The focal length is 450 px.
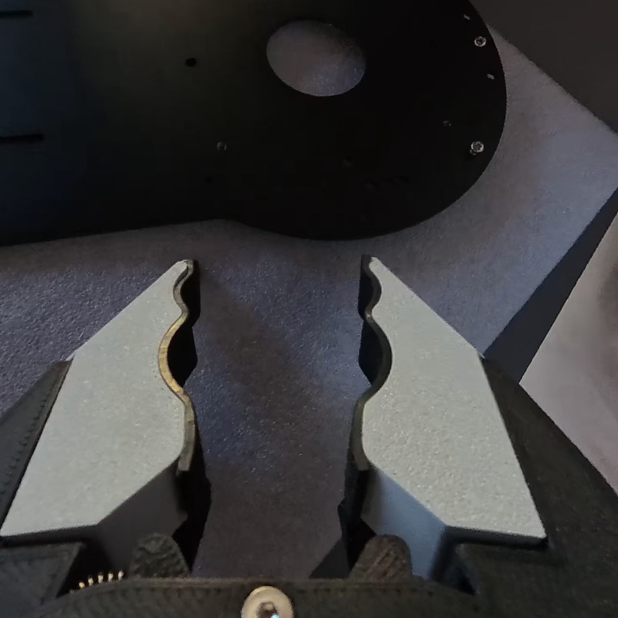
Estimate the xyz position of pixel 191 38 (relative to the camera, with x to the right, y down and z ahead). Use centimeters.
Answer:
(-4.6, -10.5, 17.0)

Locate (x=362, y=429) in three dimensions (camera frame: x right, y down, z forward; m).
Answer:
(0.009, 0.021, 0.078)

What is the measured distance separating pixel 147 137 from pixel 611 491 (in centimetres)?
16.0

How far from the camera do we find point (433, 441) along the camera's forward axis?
0.251 feet

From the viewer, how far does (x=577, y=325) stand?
0.635 feet

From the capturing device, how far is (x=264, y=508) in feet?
0.440

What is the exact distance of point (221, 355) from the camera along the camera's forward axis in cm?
14.4

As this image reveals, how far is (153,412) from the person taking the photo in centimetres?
7.9

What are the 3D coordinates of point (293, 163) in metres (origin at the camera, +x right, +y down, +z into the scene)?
(-0.007, -0.053, 0.163)

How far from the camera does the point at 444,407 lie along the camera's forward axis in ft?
0.273

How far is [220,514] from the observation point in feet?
0.430

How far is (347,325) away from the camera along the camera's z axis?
15.6cm

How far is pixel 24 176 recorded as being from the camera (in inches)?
5.60
